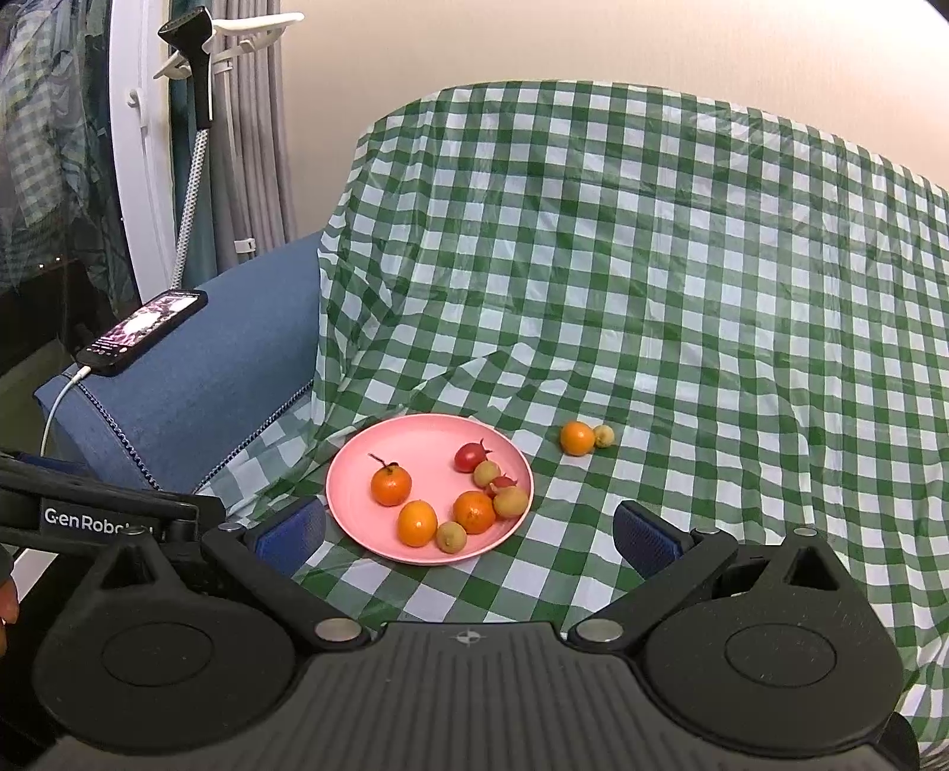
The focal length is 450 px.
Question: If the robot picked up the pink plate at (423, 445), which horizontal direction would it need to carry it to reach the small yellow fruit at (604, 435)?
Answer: right

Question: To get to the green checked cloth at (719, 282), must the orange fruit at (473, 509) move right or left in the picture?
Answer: right

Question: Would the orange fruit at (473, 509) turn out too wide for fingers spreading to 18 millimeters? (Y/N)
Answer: Y

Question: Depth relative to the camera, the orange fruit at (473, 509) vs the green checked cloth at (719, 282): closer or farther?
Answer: closer

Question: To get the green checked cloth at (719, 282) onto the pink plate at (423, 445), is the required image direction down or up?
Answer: down

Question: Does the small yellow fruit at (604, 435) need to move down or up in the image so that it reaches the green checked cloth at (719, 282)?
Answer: up

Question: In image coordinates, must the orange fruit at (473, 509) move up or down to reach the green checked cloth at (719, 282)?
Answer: up

